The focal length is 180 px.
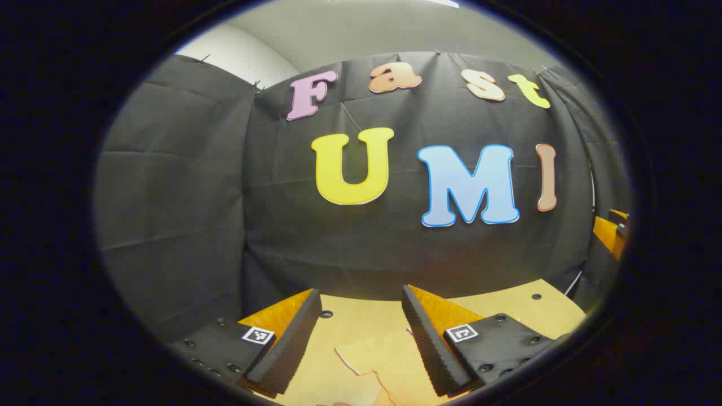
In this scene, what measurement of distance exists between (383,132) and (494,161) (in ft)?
1.583

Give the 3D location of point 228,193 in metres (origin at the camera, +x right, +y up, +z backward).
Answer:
(-0.705, 0.079, -0.771)

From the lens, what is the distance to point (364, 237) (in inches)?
27.39

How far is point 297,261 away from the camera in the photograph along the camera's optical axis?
765mm

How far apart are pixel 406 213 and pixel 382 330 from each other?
0.494 metres

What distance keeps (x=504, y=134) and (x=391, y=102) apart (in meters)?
0.539

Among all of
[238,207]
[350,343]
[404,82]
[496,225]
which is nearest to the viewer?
[350,343]

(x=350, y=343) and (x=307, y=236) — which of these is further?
(x=307, y=236)

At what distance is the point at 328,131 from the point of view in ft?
2.531

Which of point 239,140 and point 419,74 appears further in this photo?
point 239,140

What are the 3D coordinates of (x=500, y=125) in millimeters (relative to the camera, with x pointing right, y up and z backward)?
(617, 411, -545)

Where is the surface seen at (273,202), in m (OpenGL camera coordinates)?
(-0.434, 0.023, -0.814)

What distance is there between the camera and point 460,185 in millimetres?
607

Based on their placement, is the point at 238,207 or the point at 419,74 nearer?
the point at 419,74

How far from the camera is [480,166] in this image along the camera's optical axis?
57.5 cm

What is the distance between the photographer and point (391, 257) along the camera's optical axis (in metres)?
0.670

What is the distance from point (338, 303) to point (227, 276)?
0.598 m

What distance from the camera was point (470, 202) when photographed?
1.953 ft

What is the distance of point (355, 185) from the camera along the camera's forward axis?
28.17 inches

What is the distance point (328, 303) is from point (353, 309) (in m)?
0.121

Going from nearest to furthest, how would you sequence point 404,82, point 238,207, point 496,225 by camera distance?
point 496,225 → point 404,82 → point 238,207

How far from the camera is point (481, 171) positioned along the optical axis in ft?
1.885

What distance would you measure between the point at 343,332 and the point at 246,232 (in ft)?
2.505
